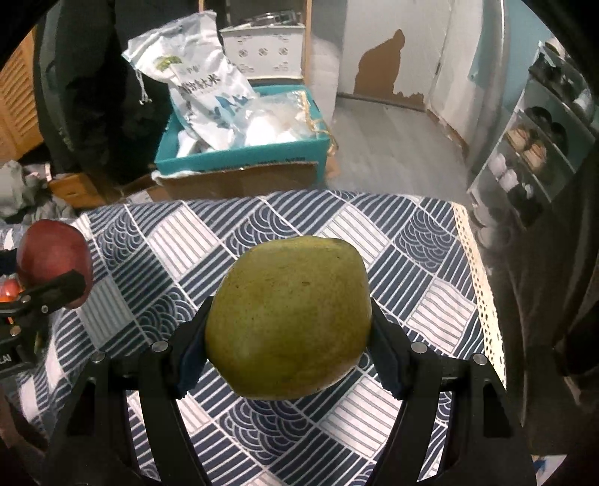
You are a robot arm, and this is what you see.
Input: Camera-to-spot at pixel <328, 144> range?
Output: Approx. 16.2 inches
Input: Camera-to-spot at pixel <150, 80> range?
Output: Approx. 13.1 inches
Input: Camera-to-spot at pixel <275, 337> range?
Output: Approx. 2.9 inches
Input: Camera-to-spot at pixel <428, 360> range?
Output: Approx. 2.5 inches
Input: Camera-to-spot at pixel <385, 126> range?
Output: Approx. 44.2 inches
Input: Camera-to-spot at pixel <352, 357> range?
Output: Approx. 3.3 inches
